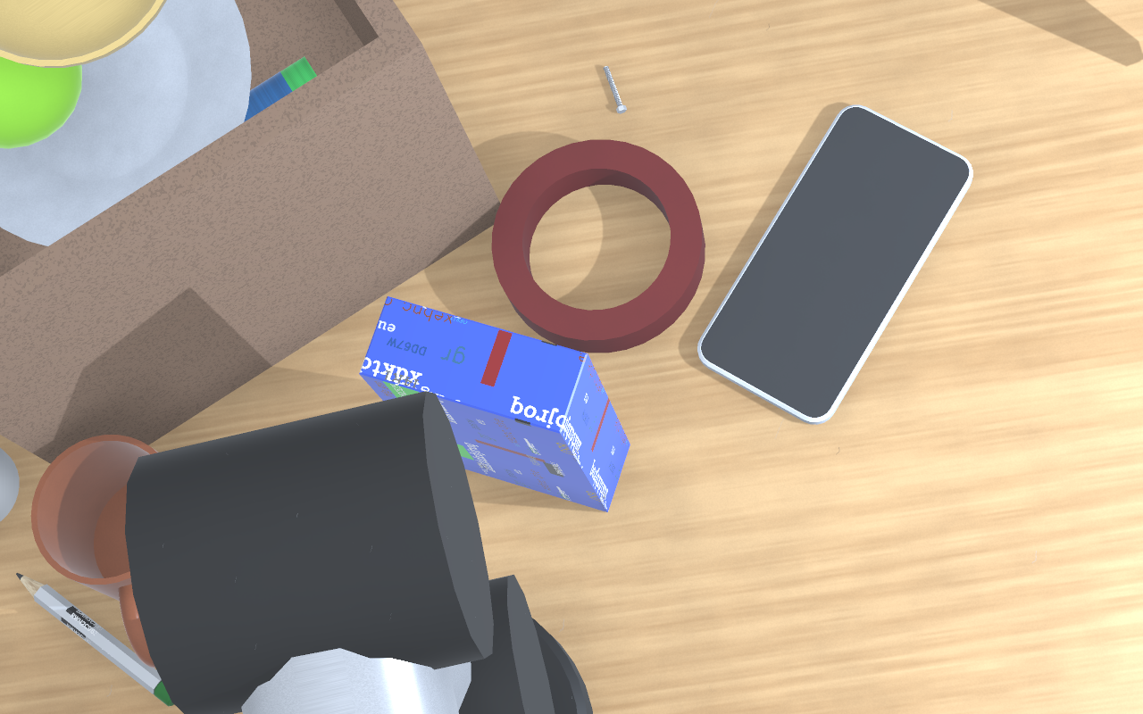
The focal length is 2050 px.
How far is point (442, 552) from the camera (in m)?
0.736
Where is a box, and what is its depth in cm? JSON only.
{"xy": [504, 400], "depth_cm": 87.1}
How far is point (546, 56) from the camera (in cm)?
109.9
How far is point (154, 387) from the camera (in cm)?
101.4
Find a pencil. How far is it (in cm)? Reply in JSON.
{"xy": [96, 637], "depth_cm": 103.6}
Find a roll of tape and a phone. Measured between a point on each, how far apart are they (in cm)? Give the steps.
Roll of tape: pixel (570, 178), depth ≈ 105.8 cm
Phone: pixel (835, 263), depth ≈ 103.8 cm
Offset in the image plane ≈ 14.2 cm
Depth offset = 105.8 − 103.8 = 2.0 cm
Total distance = √(offset in the image plane² + depth offset²) = √(14.2² + 2.0²) = 14.3 cm
